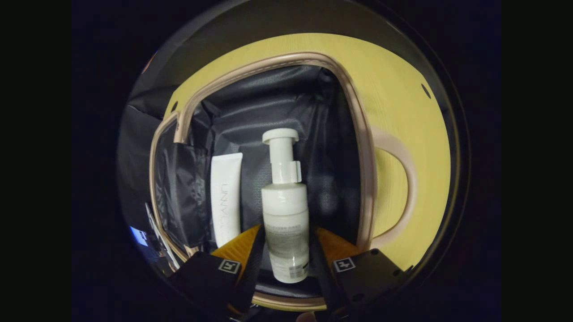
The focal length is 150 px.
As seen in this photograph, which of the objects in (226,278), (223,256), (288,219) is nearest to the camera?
(226,278)

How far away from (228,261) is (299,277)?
87 millimetres

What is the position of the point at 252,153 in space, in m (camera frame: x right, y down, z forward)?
(-0.043, -0.032, 0.194)

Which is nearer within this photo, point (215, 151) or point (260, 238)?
point (260, 238)

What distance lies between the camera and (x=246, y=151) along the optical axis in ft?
0.649

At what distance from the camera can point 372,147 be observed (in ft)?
0.312

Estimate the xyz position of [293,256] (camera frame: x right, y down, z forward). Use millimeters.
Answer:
(9, 83, 111)

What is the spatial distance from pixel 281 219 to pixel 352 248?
0.201 feet

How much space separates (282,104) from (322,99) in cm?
5.4

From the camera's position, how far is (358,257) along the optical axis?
0.220 feet

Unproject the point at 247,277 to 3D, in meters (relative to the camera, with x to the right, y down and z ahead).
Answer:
(-0.021, 0.068, 0.062)

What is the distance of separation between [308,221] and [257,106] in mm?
182

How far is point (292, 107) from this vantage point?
0.577 ft

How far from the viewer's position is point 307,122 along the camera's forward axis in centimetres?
17.0

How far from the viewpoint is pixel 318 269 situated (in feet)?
0.249

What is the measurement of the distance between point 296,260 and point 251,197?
0.110 m

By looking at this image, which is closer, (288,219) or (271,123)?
(288,219)

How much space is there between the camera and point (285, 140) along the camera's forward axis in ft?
0.400

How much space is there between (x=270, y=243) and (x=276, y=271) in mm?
42

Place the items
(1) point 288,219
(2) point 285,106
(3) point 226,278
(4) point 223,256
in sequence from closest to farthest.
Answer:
1. (3) point 226,278
2. (4) point 223,256
3. (1) point 288,219
4. (2) point 285,106

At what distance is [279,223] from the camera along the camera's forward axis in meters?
0.111

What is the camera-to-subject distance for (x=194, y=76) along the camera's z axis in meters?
0.245

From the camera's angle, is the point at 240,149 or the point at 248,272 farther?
the point at 240,149
